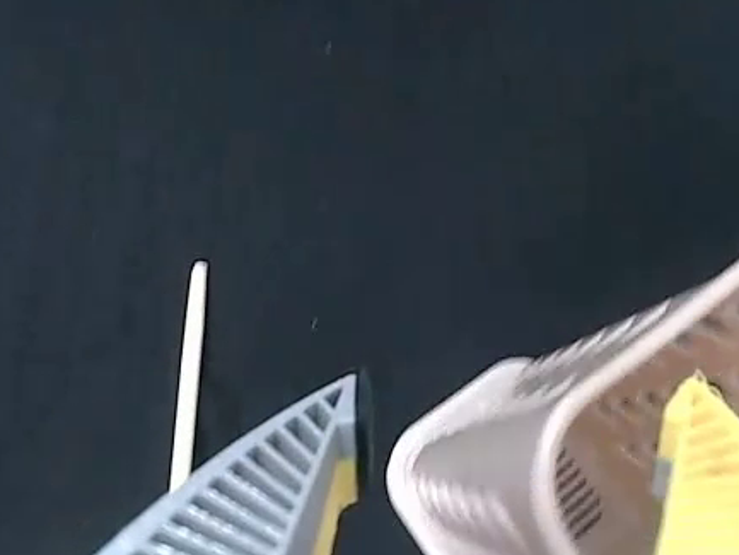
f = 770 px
What's the distance from my viewpoint to the single pale stick at (190, 371)? Close to 26.4 centimetres.
How far is point (413, 467) from me, looking through this camera? Depth: 26.3 centimetres.
What's the camera's distance to point (553, 226)? It's about 29.1 centimetres away.
Point (454, 238) to point (318, 284), how far? Just about 5.3 centimetres.
what is distance of point (454, 238) to the camera Looks like 28.5 centimetres.
Distance from camera to point (383, 14): does it exceed 53 centimetres? (yes/no) No
